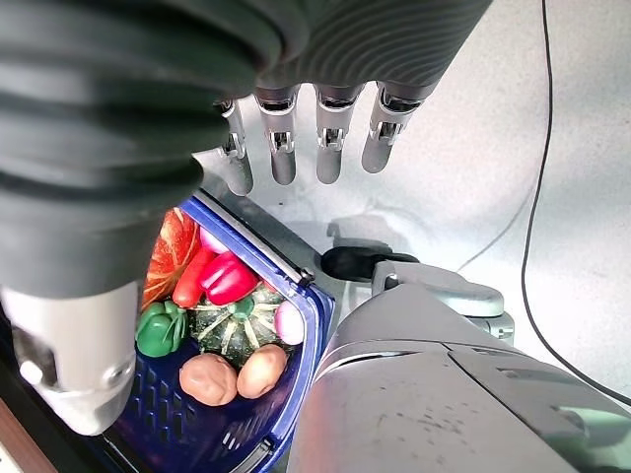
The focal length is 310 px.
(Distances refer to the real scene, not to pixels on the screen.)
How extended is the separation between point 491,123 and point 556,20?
0.639 feet

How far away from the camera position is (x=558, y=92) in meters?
0.535

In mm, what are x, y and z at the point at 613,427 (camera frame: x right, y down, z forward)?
(96, 54, 93)

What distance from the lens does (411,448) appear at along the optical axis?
8.8 cm

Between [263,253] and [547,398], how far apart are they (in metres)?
0.272

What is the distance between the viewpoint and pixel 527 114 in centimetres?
55.0

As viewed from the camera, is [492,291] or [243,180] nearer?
[243,180]

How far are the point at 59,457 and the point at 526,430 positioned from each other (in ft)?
1.381

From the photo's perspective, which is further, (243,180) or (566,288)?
(566,288)

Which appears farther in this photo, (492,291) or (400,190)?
(400,190)

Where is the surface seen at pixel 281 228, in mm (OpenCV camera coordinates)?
(-37, -50, 646)

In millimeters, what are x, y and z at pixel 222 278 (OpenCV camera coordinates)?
(-123, 42, 498)

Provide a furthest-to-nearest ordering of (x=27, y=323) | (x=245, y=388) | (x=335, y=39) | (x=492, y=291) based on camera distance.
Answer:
(x=245, y=388)
(x=492, y=291)
(x=335, y=39)
(x=27, y=323)

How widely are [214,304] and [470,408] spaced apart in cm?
45.4

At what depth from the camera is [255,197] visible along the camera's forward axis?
0.652 m

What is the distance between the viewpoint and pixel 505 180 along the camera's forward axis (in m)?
0.566

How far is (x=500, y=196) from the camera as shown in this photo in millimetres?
570

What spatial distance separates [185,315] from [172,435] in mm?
180

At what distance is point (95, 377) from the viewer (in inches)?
2.24

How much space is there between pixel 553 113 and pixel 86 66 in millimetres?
724

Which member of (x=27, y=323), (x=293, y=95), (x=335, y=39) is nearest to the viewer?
(x=27, y=323)

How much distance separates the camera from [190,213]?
1.226 ft

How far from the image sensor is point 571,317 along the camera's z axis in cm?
57.4
